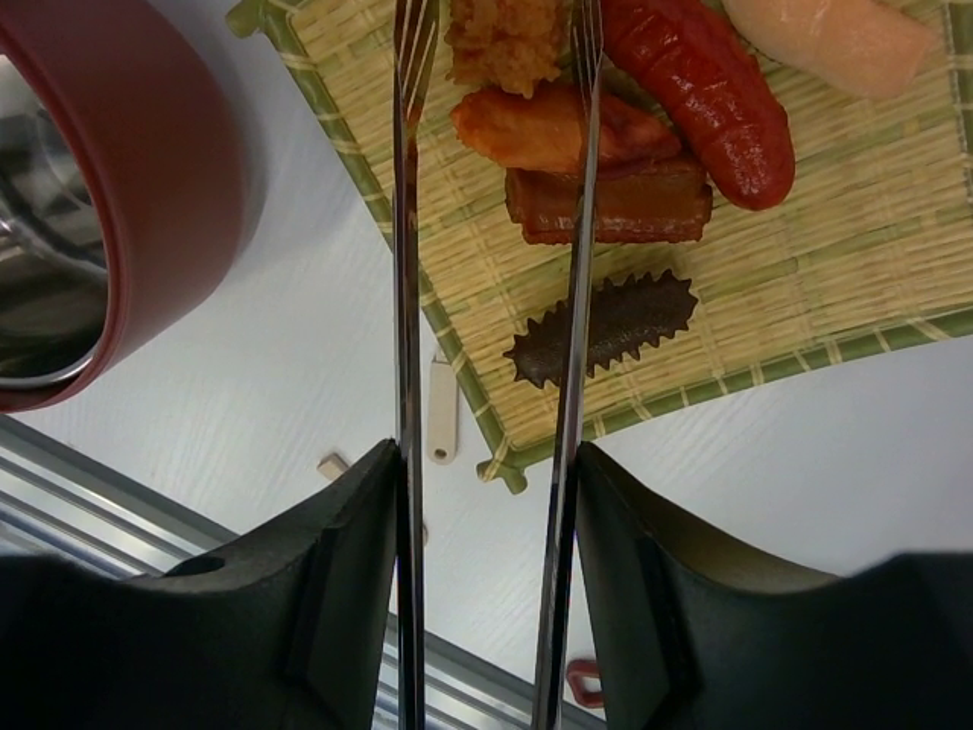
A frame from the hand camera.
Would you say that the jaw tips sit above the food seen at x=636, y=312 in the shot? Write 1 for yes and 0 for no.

0.

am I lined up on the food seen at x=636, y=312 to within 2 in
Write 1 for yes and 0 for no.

0

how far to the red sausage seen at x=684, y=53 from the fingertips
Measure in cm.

About 13.4 cm.

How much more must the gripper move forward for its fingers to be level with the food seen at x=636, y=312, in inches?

About 3.2 in.

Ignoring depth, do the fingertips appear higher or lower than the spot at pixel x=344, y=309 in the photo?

Lower.

